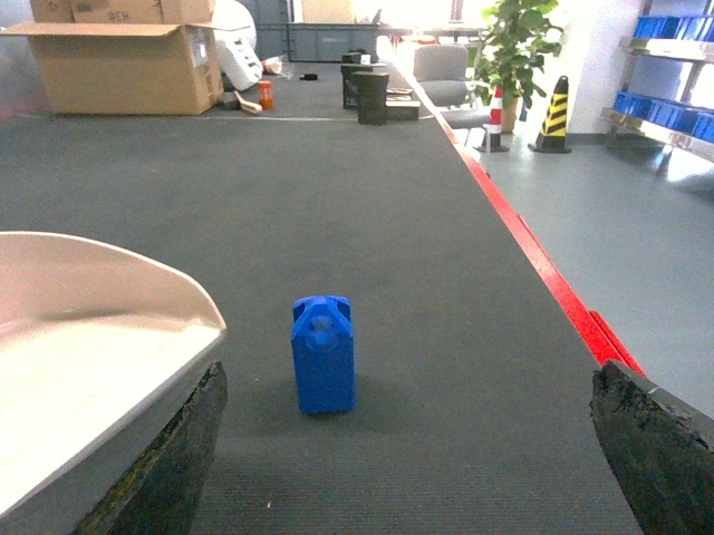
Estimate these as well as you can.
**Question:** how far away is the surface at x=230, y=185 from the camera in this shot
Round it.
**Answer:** 85 cm

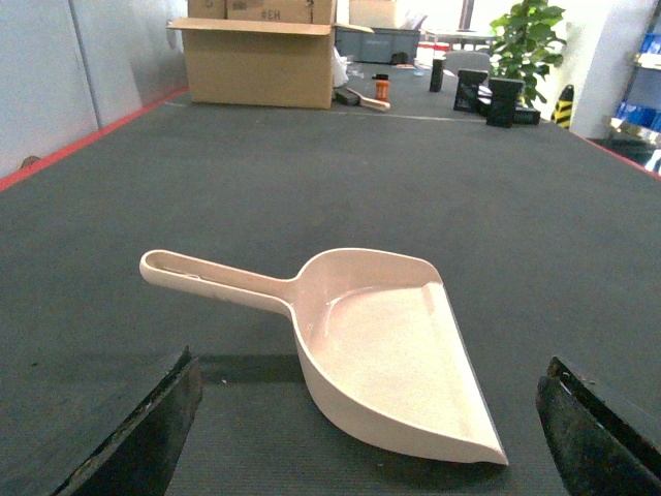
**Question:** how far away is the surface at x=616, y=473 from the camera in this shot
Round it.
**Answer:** 7 cm

